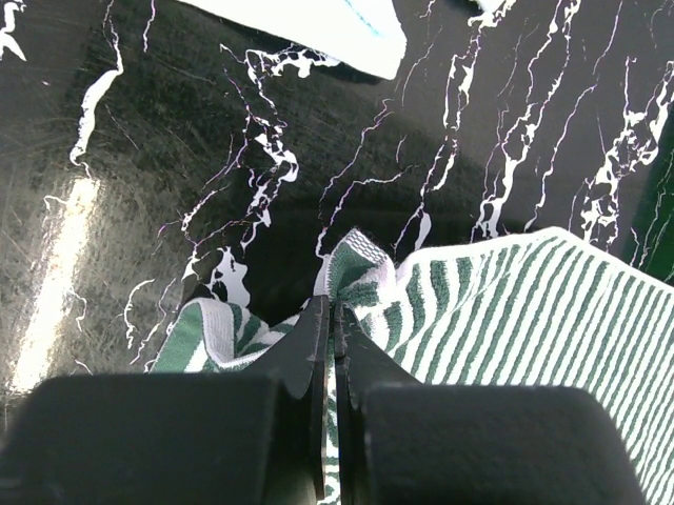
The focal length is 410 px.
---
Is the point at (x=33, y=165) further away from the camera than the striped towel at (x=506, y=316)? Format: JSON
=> {"answer": false}
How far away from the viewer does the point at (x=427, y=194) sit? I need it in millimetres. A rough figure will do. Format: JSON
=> {"answer_mm": 269}
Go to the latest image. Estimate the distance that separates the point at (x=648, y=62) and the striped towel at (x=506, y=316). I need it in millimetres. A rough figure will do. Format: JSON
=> {"answer_mm": 229}
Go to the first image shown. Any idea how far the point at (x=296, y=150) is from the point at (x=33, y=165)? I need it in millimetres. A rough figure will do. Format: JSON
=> {"answer_mm": 126}
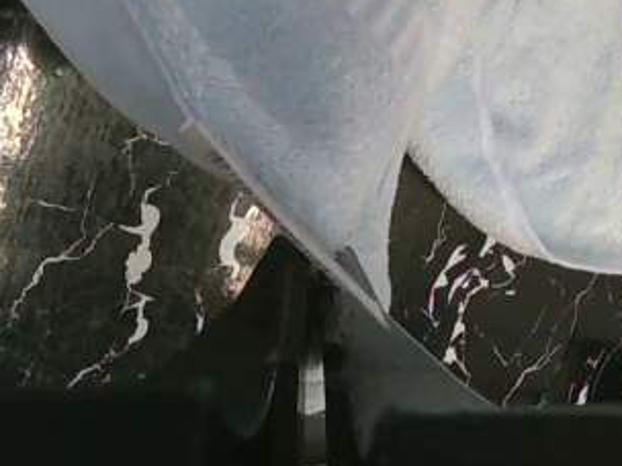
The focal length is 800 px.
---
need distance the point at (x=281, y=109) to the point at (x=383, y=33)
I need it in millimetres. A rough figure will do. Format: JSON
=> {"answer_mm": 34}
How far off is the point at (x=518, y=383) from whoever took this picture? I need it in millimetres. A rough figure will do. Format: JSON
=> {"answer_mm": 79}
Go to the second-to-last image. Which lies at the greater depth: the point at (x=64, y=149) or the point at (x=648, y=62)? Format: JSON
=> {"answer": "point at (x=648, y=62)"}
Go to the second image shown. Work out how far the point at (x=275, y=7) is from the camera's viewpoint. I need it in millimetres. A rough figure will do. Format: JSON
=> {"answer_mm": 171}
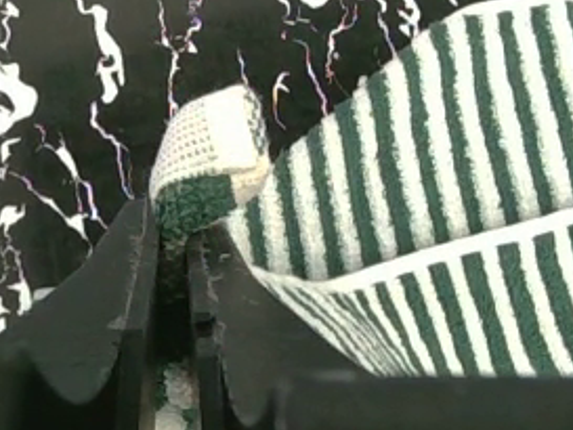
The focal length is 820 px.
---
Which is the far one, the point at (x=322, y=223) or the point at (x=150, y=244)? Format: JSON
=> {"answer": "point at (x=322, y=223)"}
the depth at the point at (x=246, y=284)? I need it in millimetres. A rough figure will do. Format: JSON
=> {"answer_mm": 105}
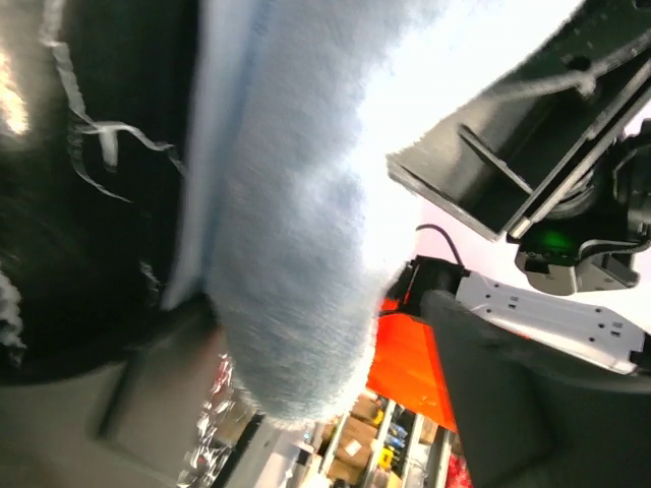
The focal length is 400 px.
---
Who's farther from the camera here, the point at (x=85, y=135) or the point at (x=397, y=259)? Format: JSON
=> {"answer": "point at (x=397, y=259)"}
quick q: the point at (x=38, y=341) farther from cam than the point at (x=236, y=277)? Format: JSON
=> {"answer": false}
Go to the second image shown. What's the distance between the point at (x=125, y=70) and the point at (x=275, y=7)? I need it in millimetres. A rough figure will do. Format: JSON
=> {"answer_mm": 35}
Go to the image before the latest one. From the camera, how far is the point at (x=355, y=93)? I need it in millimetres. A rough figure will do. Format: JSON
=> {"answer_mm": 384}
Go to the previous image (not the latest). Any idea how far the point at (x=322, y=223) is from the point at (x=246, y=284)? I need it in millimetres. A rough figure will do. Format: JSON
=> {"answer_mm": 269}
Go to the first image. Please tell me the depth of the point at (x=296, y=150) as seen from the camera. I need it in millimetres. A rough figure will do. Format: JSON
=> {"answer_mm": 231}
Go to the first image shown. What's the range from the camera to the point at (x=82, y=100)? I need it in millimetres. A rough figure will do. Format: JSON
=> {"answer_mm": 189}
